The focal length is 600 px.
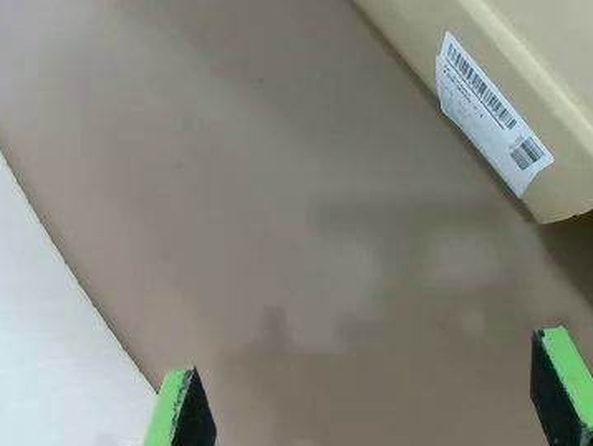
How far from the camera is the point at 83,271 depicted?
0.969ft

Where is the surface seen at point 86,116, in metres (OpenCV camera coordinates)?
(-0.110, -0.053, 0.300)

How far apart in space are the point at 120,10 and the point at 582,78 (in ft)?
0.775

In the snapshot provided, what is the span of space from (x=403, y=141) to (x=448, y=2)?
118 millimetres

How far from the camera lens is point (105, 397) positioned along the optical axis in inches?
9.50

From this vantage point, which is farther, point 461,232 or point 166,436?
point 461,232

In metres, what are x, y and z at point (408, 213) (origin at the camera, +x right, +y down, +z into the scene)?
(0.049, -0.004, 0.263)

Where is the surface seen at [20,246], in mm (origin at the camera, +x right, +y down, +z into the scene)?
(-130, 13, 264)

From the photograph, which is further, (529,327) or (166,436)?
(529,327)

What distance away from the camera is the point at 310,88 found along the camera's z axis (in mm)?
275

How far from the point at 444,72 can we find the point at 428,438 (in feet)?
0.529

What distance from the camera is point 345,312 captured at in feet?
0.876

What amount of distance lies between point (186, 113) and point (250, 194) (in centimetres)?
5.2

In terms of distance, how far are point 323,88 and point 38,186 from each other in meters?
0.160

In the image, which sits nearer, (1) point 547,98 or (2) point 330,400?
(1) point 547,98

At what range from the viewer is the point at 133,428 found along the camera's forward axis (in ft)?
0.793

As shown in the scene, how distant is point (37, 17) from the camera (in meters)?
0.311

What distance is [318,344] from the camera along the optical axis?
26.9 cm

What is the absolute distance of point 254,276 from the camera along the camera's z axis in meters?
0.277

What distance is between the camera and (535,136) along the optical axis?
0.517 ft

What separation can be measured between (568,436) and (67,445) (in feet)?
0.539
